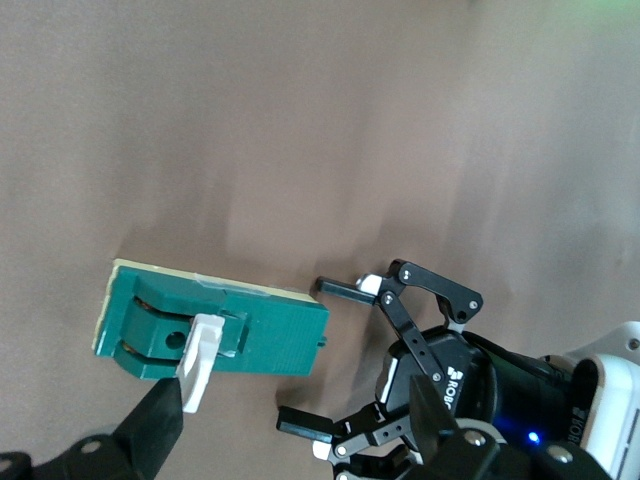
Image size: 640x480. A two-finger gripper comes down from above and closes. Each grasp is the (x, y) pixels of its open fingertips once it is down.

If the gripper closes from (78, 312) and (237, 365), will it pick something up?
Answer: Yes

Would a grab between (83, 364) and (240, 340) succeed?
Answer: Yes

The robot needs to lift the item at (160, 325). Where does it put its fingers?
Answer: [[188, 405], [221, 249]]

